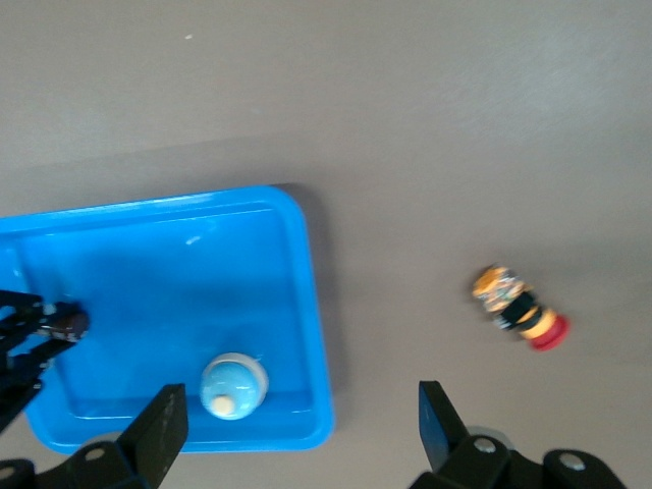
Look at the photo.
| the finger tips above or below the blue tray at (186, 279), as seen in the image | below |
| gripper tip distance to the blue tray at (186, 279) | 10 inches |
